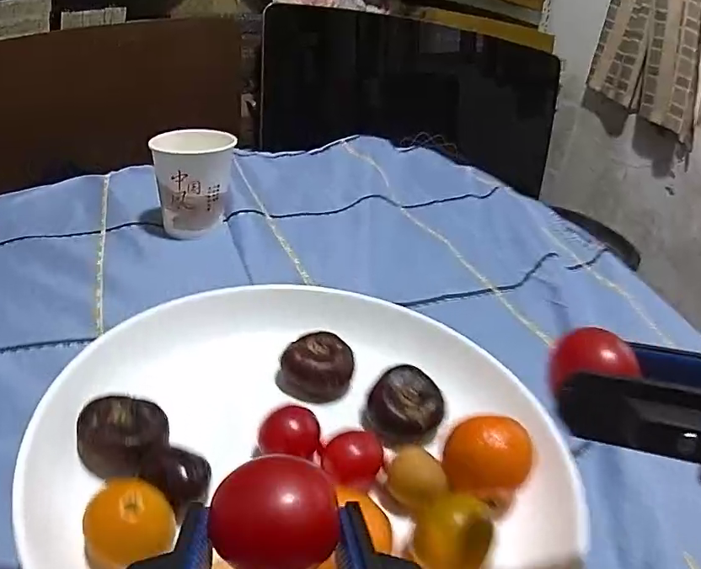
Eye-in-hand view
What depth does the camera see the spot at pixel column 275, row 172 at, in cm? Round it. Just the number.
58

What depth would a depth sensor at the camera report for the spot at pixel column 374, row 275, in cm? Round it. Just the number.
42

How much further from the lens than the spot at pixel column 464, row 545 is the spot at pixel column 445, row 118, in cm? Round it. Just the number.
126

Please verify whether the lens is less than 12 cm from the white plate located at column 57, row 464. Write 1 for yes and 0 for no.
0

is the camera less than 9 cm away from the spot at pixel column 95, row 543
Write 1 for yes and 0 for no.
0

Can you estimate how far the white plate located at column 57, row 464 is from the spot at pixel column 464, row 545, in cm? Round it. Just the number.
17

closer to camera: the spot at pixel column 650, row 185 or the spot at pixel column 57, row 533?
spot at pixel column 57, row 533

